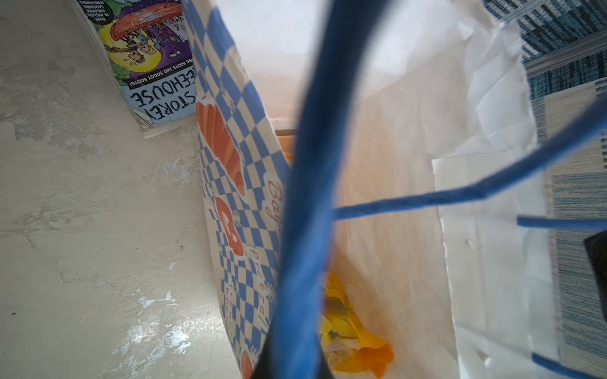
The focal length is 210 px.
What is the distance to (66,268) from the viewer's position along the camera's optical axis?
0.797ft

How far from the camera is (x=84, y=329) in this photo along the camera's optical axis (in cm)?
24.6

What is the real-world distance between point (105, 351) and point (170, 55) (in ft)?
1.154

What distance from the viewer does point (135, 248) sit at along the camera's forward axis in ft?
0.886

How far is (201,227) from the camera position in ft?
0.993

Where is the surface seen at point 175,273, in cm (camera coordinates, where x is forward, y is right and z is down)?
(28.6, -15.6, 11.4)

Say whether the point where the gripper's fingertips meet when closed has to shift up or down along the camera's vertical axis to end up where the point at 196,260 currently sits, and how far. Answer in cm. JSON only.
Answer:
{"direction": "down", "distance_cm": 5.0}

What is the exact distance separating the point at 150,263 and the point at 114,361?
110mm

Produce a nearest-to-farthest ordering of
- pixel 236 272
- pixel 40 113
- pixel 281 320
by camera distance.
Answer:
pixel 281 320
pixel 236 272
pixel 40 113

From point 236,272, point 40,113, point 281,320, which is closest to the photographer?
point 281,320

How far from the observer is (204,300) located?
29.8 cm

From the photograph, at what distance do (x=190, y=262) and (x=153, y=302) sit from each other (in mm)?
61

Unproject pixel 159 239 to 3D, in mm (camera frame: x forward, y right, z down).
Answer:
(281, -174, 70)

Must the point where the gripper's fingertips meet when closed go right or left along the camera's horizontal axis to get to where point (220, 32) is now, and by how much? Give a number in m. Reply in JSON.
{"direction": "left", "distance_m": 0.026}

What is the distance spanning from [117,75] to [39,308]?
0.843 feet

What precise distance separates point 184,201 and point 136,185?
2.35 inches

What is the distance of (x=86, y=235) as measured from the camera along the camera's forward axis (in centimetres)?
25.2

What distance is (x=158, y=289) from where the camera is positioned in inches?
10.92

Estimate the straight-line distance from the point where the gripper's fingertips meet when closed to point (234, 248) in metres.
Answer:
0.081

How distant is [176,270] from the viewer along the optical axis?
287 millimetres

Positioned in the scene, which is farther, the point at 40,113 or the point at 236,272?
the point at 40,113

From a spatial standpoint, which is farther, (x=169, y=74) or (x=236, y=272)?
(x=169, y=74)

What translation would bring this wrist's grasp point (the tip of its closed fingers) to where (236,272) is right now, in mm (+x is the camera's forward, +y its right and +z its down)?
(73, -42, 15)

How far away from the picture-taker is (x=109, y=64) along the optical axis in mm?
239

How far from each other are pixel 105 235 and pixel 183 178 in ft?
0.353

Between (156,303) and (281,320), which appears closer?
(281,320)

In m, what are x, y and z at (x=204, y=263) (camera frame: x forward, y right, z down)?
(0.301, -0.123, 0.107)
